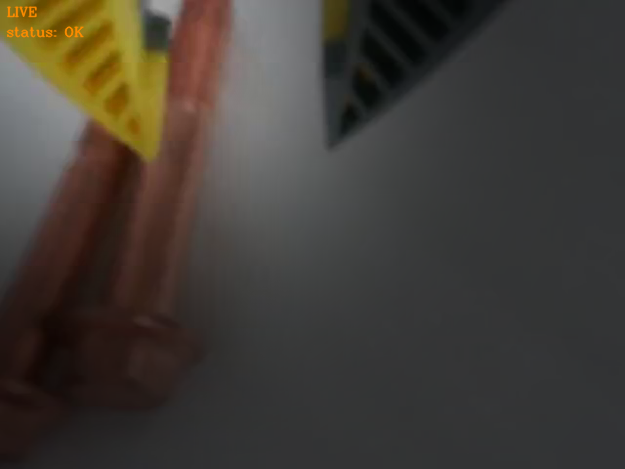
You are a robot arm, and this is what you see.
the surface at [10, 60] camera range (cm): 13.9
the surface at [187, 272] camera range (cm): 15.8
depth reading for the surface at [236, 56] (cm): 14.8
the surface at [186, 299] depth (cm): 16.0
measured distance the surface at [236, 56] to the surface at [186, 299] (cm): 8.6
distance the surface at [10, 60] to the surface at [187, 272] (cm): 8.8
